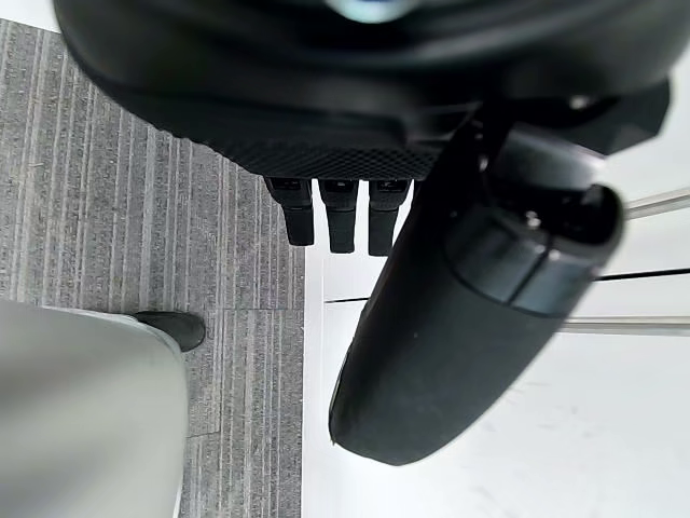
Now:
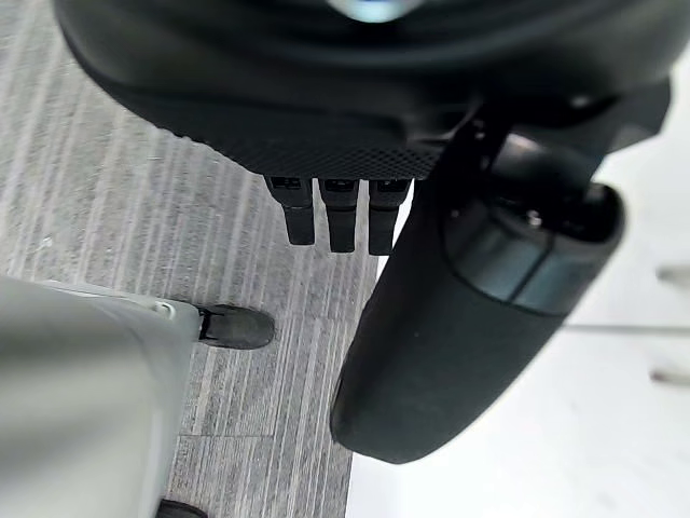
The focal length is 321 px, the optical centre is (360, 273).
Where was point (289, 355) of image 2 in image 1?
[225, 351]
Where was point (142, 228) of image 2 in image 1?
[37, 242]
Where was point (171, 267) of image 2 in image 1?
[79, 279]
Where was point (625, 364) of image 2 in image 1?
hidden
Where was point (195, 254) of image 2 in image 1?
[104, 262]
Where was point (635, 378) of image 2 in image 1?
hidden
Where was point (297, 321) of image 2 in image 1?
[228, 316]
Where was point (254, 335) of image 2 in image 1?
[186, 337]
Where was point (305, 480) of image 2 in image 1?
[258, 466]
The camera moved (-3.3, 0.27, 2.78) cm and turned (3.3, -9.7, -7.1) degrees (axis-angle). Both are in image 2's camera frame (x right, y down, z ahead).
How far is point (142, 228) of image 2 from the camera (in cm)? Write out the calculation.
In image 1: (37, 242)
Lens distortion: small
Without the rotation = (37, 242) rotated by (-3.3, 9.7, 7.1) degrees = (137, 232)
Shift in x = 137 − 142 = -5 px, too small to triangulate
Depth ≈ 51.4 cm
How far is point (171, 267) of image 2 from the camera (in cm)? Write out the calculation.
In image 1: (79, 279)
Lens distortion: small
Without the rotation = (79, 279) rotated by (-3.3, 9.7, 7.1) degrees = (163, 268)
Shift in x = 163 − 171 = -8 px, too small to triangulate
Depth ≈ 52.1 cm
